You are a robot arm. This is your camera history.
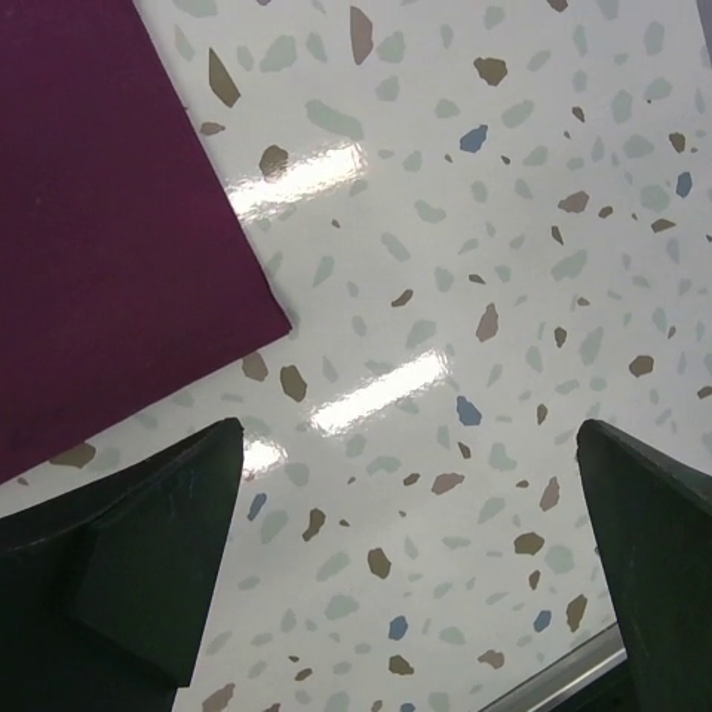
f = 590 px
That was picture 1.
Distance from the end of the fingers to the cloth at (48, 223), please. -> Estimated at 219 millimetres.
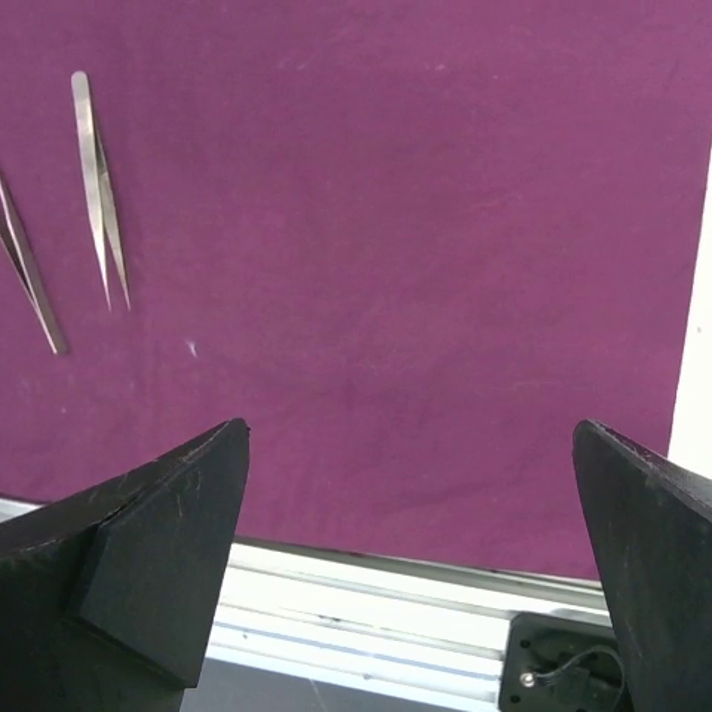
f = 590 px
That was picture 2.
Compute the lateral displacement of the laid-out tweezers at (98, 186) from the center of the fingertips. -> 181 millimetres to the left to line up with the laid-out tweezers at (98, 186).
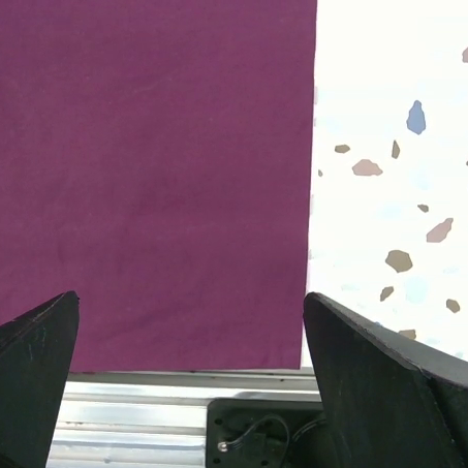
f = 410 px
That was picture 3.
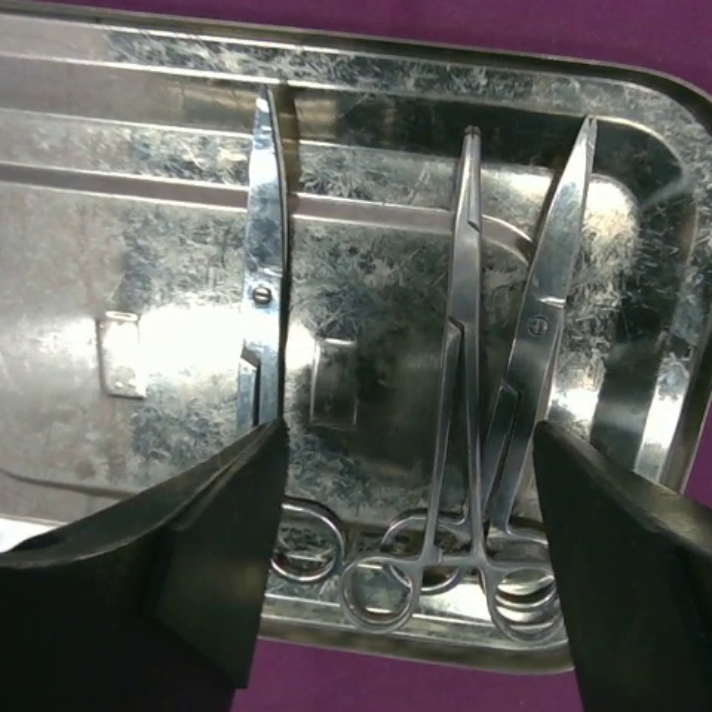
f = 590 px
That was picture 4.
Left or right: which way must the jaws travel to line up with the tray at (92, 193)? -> I'm going with left.
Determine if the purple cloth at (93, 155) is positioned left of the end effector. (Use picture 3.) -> yes
